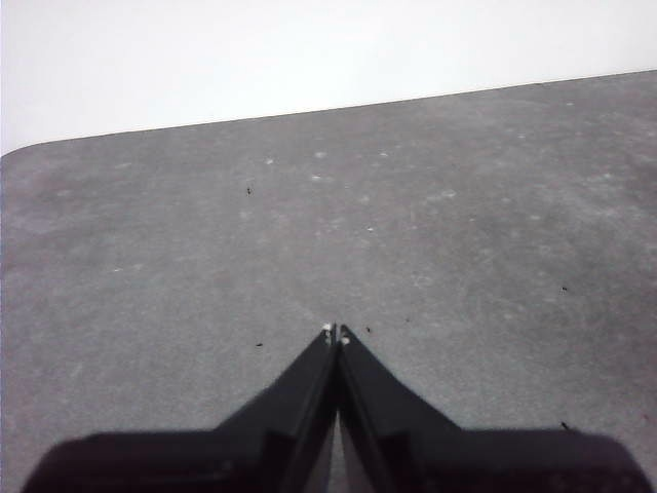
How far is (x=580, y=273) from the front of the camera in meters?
0.349

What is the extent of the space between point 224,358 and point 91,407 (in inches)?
3.07

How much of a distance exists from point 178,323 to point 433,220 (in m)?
0.240

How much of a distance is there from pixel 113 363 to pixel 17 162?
480mm

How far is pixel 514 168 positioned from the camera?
520mm

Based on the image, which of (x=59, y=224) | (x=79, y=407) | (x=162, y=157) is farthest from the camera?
(x=162, y=157)

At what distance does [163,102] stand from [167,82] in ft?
0.098

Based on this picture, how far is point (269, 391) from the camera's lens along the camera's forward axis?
0.304ft

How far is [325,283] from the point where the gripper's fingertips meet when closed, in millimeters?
226

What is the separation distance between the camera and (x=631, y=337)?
0.292m

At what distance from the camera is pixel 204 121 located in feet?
2.377

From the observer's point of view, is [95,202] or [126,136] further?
[126,136]

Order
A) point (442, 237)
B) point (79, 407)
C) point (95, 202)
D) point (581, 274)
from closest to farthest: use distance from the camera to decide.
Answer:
point (79, 407) < point (581, 274) < point (442, 237) < point (95, 202)

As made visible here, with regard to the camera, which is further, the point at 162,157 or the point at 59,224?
the point at 162,157

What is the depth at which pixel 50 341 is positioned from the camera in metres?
0.321

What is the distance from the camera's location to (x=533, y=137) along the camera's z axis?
595 millimetres

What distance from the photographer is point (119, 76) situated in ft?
2.189

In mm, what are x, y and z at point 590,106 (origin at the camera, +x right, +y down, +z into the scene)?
(372, -206, 684)

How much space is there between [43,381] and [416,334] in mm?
236

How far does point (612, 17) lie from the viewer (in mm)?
765

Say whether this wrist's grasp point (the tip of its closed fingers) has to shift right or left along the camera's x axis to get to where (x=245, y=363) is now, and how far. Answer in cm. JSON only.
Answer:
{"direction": "left", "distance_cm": 5.7}

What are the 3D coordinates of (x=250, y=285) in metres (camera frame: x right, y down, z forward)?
(-0.066, 0.030, 0.363)

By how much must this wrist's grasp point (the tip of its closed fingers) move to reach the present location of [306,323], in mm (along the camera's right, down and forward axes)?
(-20, 26, 189)

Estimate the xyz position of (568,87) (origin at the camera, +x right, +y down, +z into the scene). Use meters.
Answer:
(0.381, -0.261, 0.768)

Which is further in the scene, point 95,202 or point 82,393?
point 95,202

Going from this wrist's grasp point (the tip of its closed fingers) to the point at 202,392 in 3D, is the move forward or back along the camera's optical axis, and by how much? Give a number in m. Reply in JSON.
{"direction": "forward", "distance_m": 0.143}

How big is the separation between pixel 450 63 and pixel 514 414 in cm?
64.0
